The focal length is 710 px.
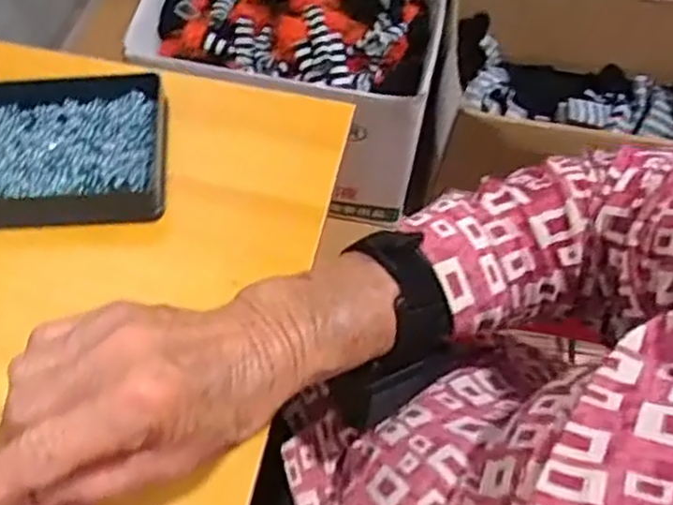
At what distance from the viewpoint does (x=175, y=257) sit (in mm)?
443

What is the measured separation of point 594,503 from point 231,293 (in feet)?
0.749

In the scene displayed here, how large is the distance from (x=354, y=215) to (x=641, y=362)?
0.753 m

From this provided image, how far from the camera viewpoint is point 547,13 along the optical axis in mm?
1016

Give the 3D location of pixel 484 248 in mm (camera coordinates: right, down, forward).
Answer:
(71, -3, 369)

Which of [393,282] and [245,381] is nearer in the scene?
[245,381]

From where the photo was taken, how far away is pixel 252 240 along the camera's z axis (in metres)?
0.447

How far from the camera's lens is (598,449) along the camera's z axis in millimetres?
288

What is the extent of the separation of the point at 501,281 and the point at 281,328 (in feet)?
0.381

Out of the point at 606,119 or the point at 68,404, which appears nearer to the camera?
the point at 68,404

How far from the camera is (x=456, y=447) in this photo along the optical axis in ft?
1.228

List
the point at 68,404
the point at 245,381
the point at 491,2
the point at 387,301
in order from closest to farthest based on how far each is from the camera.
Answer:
the point at 68,404
the point at 245,381
the point at 387,301
the point at 491,2

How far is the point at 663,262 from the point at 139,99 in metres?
0.334

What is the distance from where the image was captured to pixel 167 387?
0.888ft

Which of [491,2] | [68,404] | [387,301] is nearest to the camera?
[68,404]

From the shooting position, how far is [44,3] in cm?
108.2

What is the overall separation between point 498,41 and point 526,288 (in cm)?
74.9

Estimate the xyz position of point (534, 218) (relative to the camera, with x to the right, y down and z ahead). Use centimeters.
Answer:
(9.8, -1.8, 37.8)

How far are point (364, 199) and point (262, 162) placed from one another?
534mm

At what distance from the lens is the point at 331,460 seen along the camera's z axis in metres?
0.427

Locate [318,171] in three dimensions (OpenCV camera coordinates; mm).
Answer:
(-13, -55, 480)

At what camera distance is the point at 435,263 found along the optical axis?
36.2cm

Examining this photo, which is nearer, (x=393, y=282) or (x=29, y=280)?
(x=393, y=282)
